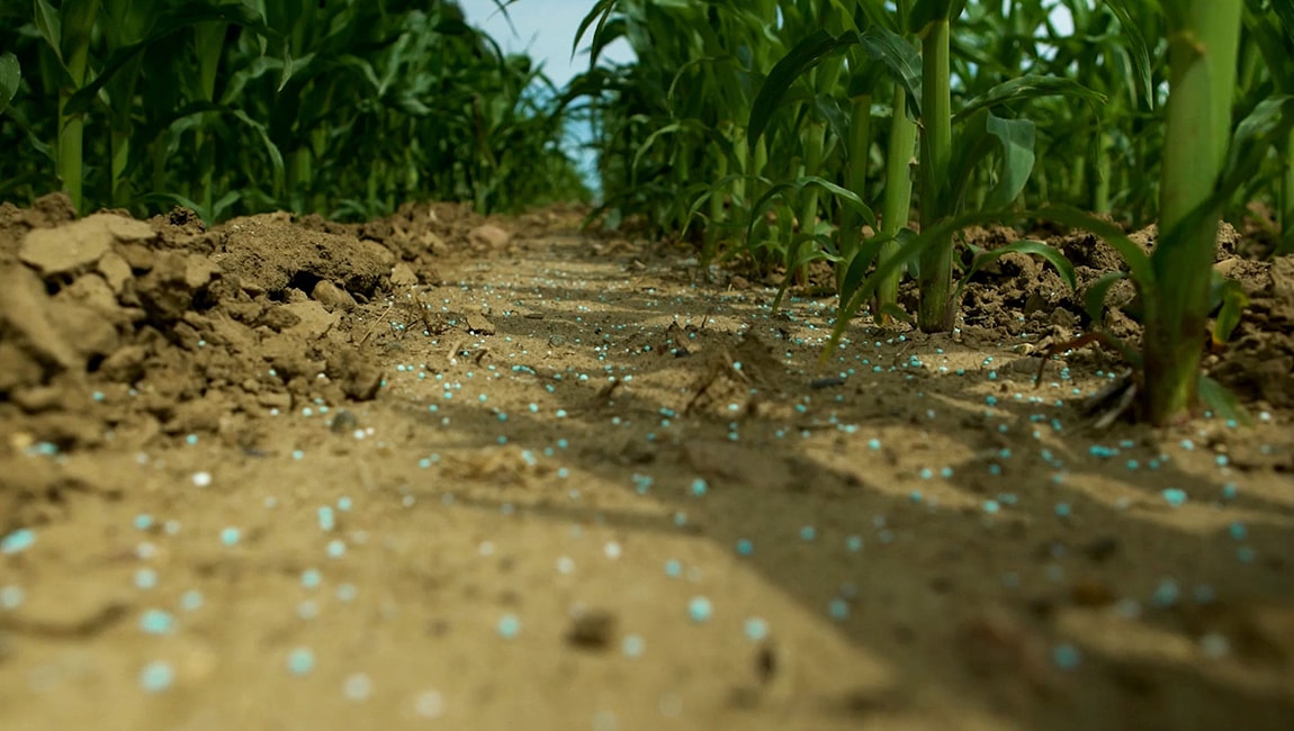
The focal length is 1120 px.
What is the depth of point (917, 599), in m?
0.45
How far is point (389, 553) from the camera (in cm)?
48.5
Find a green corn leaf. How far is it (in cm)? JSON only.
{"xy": [898, 261], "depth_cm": 58.9}
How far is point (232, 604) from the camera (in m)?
0.45
